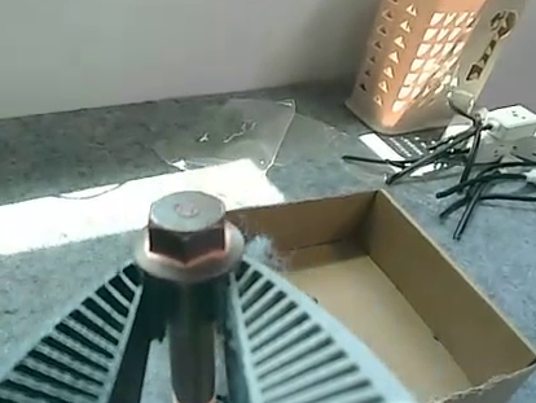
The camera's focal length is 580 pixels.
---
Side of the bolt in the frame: left.
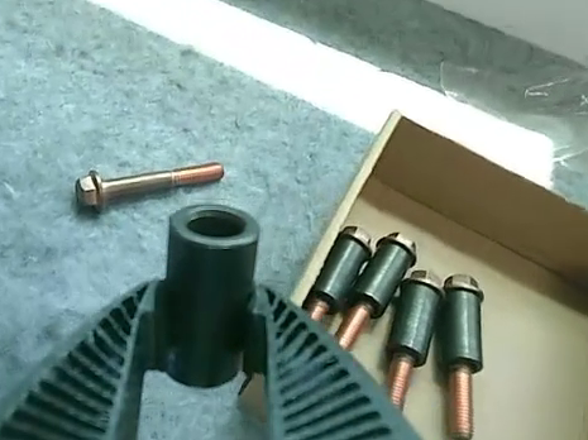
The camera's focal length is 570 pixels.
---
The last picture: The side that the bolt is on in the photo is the left.
